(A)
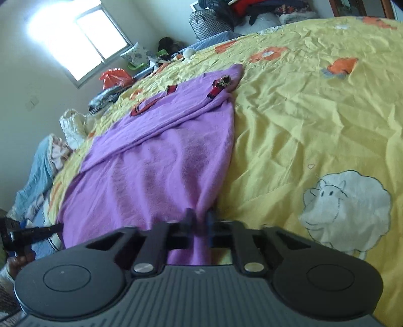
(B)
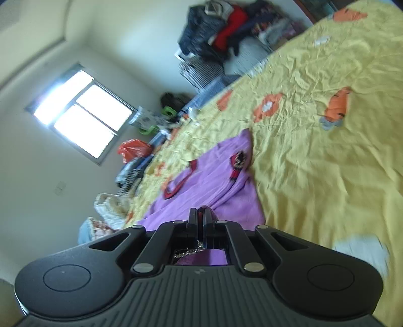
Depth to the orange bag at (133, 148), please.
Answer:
roughly 179.1 centimeters
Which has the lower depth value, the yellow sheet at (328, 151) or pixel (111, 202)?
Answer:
the yellow sheet at (328, 151)
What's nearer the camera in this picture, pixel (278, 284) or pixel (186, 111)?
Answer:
pixel (278, 284)
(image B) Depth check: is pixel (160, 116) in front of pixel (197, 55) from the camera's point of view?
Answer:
no
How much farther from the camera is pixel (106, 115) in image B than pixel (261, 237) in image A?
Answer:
245.5 centimeters
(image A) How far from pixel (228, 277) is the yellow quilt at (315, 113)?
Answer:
roughly 18.6 centimeters
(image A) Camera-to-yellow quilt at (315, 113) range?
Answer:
roughly 16.6 centimeters
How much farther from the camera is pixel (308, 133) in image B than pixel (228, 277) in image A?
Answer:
20.4 centimeters
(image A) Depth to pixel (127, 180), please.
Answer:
roughly 28.0 centimeters
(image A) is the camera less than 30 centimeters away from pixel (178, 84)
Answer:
no
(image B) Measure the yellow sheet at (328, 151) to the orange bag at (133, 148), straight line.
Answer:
roughly 179.5 centimeters
